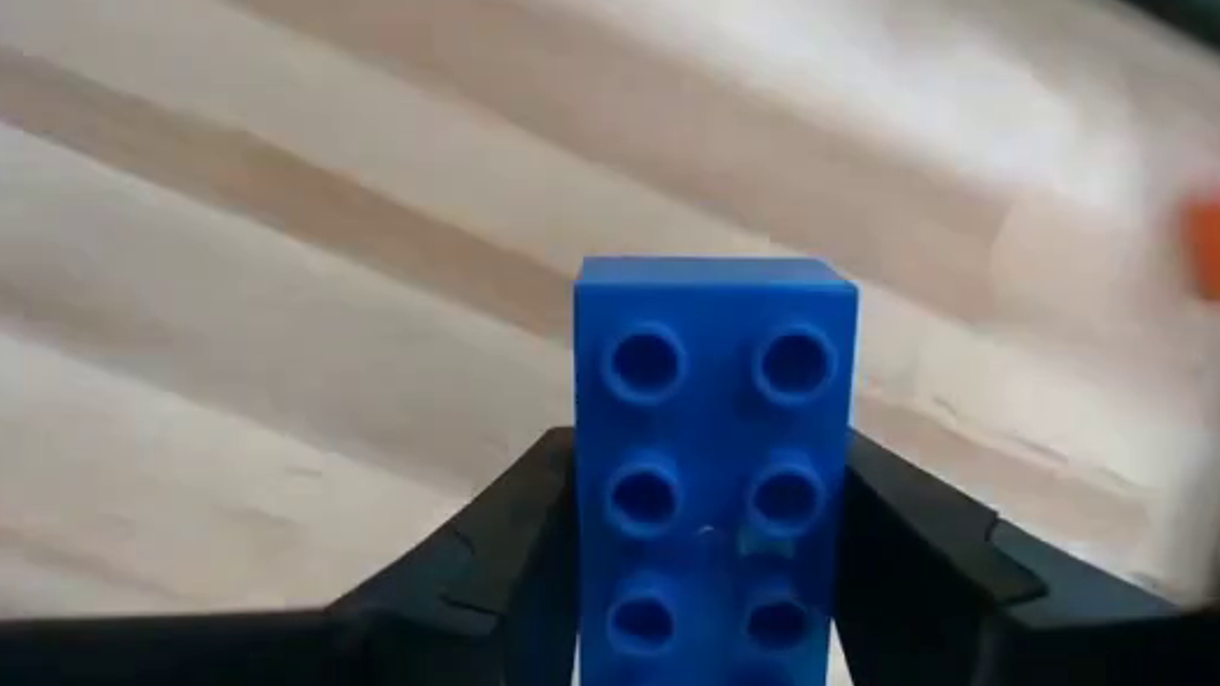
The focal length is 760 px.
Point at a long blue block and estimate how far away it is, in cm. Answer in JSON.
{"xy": [710, 337], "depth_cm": 8.1}
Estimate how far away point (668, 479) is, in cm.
8.3
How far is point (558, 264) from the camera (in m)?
0.18
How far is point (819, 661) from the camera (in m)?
0.09
